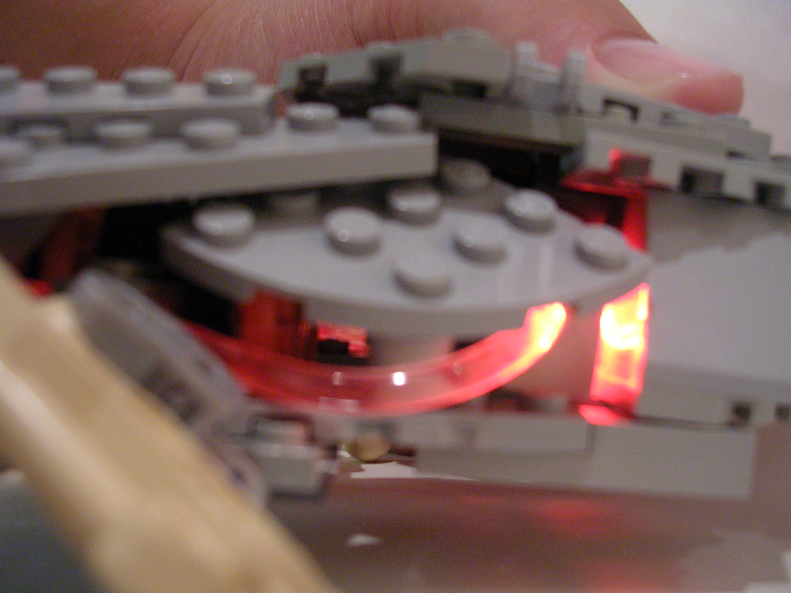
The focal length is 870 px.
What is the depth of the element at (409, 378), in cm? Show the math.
Edge pixels: (192, 333), (566, 312)
Physical span ≈ 3.1 cm
Span in pixels = √((566 − 192)² + (333 − 312)²) = 375 px
Depth = focal length × physical span / span in pixels = 870 × 3.1 / 375 = 7.2 cm
